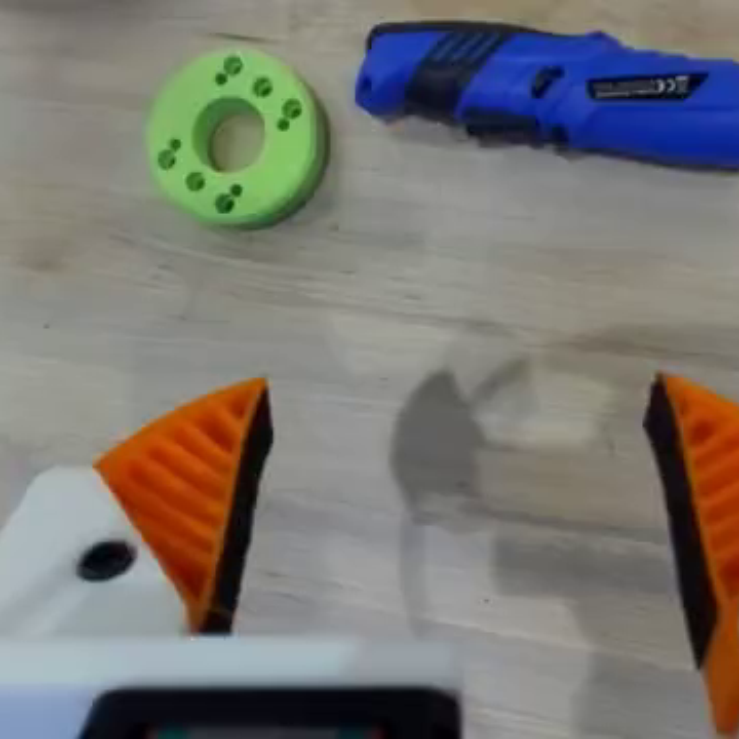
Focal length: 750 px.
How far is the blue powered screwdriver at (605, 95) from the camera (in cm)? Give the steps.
True span ≈ 4.9 cm
Opposite edges: (598, 151), (614, 40)
Apparent span = √((614 − 598)² + (151 − 40)²) = 112 px
Distance from the camera = focal length × true span ÷ apparent span = 750 × 4.9 ÷ 112 = 32.8 cm
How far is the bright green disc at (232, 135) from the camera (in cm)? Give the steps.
True span ≈ 9.1 cm
Opposite edges: (173, 76), (301, 204)
Apparent span = √((301 − 173)² + (204 − 76)²) = 181 px
Distance from the camera = focal length × true span ÷ apparent span = 750 × 9.1 ÷ 181 = 37.7 cm
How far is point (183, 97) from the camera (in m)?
0.376
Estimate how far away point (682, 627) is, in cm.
36.1
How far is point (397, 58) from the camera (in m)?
0.346
